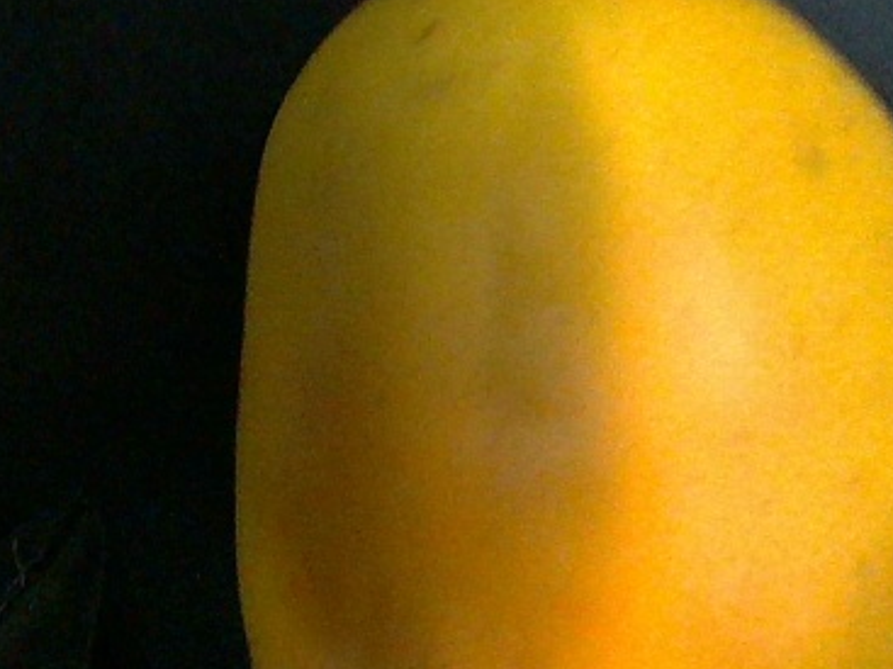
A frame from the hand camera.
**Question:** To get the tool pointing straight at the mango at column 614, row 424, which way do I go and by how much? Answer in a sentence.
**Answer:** In the plane normal to the approach direction, the tool must move to align with the mango at column 614, row 424 by 0.4 centimeters right and 3.4 centimeters up.

